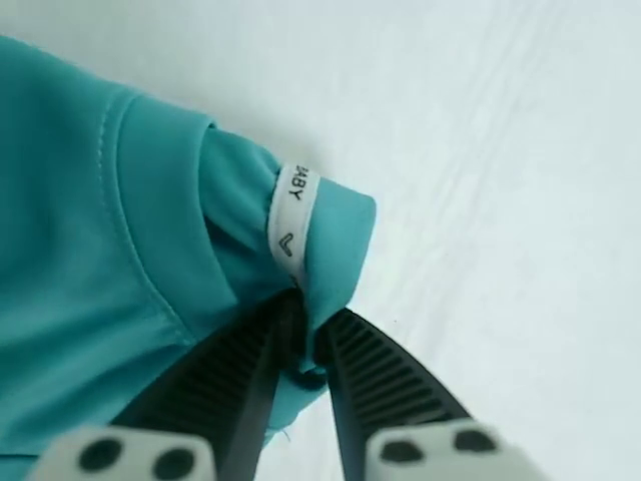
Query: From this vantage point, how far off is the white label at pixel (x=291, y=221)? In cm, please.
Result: Somewhere near 12.4 cm.
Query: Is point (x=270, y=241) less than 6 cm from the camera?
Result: nope
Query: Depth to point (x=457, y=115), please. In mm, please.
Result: Close to 152 mm.
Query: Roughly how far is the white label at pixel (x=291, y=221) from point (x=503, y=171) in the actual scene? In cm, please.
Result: 8.1 cm or so.
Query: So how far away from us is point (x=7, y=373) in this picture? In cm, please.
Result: I'd estimate 12.6 cm.
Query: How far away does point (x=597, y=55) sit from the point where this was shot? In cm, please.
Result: Estimated at 15.7 cm.
